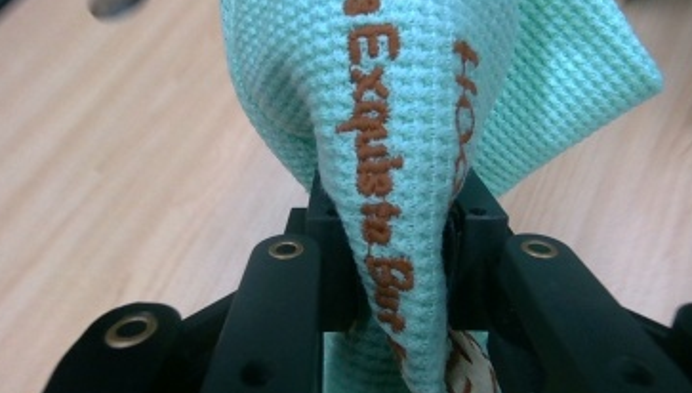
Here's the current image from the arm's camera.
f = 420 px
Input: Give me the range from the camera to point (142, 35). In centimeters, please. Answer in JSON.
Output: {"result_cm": 29.7}
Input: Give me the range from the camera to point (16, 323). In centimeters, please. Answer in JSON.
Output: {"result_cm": 22.2}
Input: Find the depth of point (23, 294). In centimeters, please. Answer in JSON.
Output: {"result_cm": 22.9}
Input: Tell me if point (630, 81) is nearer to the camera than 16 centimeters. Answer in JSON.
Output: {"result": true}
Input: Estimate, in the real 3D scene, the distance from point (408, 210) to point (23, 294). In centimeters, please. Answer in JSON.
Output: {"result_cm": 24.7}
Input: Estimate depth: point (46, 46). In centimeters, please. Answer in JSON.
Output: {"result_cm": 30.8}
